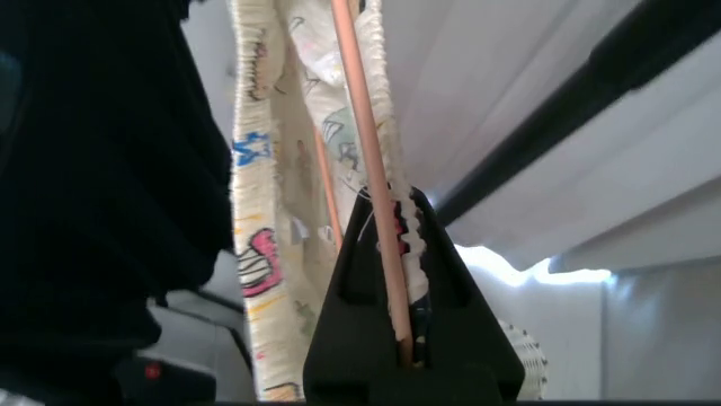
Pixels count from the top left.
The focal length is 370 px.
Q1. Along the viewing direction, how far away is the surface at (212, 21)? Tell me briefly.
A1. Close to 79.1cm.

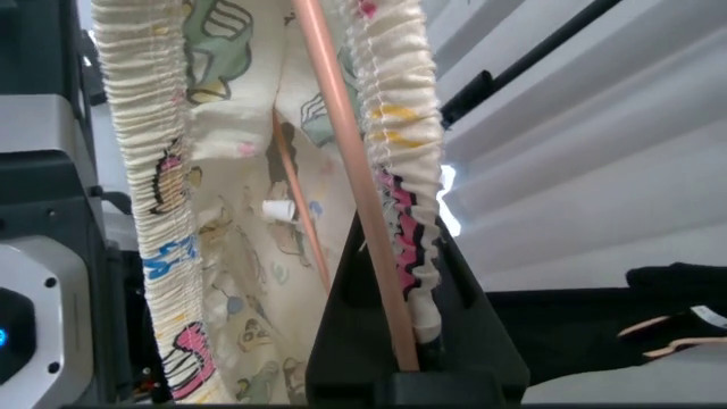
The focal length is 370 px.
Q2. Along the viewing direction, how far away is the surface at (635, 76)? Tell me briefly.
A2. Close to 83.6cm.

